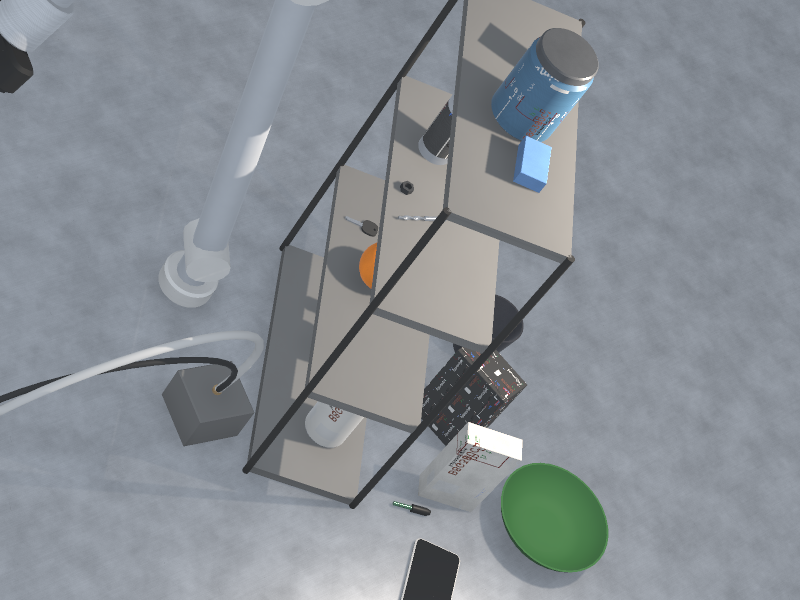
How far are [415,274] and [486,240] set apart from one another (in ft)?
0.46

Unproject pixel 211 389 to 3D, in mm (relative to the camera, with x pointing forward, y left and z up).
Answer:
(2783, 264, -125)

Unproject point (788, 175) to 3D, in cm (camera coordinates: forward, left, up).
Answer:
(372.2, -72.8, 23.3)

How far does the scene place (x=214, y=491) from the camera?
277.9cm

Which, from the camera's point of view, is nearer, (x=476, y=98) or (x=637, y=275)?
(x=476, y=98)

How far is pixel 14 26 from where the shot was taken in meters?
2.44

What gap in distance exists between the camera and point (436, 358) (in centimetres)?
309.3

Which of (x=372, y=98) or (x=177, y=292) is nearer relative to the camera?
(x=177, y=292)

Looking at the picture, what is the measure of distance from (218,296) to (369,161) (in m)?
0.43

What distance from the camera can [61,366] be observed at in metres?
2.78

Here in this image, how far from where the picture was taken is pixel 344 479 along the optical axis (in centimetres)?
286.9

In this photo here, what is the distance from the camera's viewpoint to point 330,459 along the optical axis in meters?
2.88

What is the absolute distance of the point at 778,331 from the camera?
3472 millimetres

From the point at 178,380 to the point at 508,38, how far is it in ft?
2.20

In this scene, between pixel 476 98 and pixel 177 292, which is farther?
pixel 177 292

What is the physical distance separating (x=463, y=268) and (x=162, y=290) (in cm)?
53.9

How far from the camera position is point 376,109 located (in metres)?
2.81
